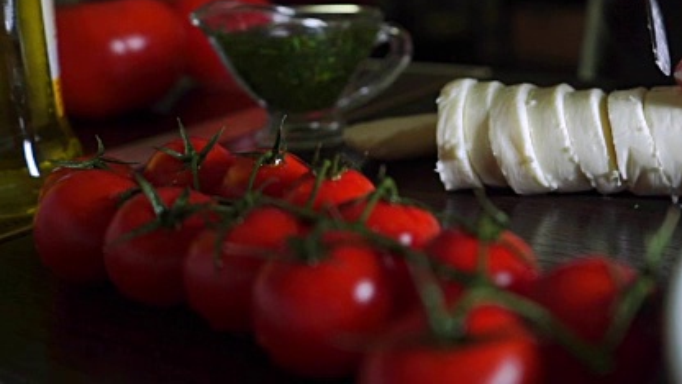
Looking at the mozzarella cheese log at (613, 140) and the red tomato at (322, 309), the one further back is the mozzarella cheese log.
The red tomato at (322, 309) has a width of 4.6 centimetres.
The real-world distance between the mozzarella cheese log at (613, 140) and the red tomato at (322, 309) is approximately 22.1 centimetres.
